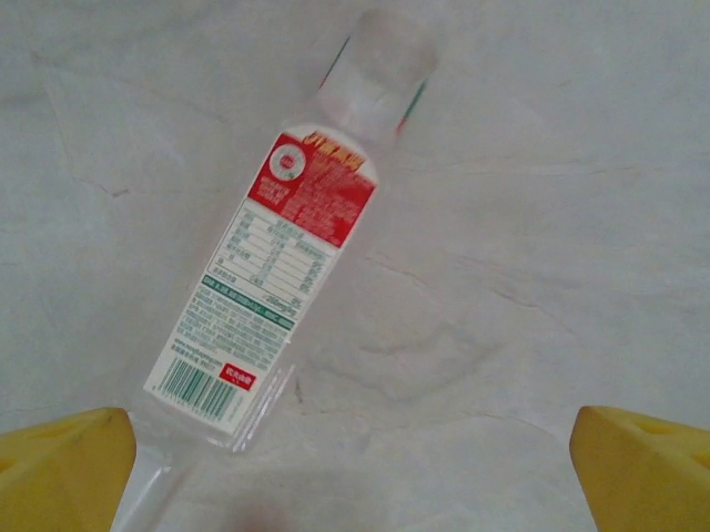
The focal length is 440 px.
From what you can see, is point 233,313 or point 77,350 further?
point 77,350

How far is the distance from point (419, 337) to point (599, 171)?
13.1 centimetres

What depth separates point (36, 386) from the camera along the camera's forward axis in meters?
0.215

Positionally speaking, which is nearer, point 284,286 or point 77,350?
point 284,286

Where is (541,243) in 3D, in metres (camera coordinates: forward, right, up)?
(0.228, 0.101, 0.013)

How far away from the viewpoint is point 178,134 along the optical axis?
0.222m

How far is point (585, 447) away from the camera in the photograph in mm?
88

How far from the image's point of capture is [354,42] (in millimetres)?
228

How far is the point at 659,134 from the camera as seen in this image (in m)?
0.233

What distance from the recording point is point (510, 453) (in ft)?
0.733

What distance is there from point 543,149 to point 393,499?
19.8 centimetres

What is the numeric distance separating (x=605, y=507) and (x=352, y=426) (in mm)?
150

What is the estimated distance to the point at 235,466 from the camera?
0.218 meters

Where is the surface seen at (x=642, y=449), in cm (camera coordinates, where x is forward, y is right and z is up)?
(7.2, 4.9, -3.0)

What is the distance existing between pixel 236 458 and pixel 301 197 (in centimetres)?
13.9

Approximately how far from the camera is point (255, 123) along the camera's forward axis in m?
0.224

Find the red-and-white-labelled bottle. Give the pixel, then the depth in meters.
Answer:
(291,283), 0.162 meters

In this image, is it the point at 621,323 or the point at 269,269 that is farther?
the point at 621,323
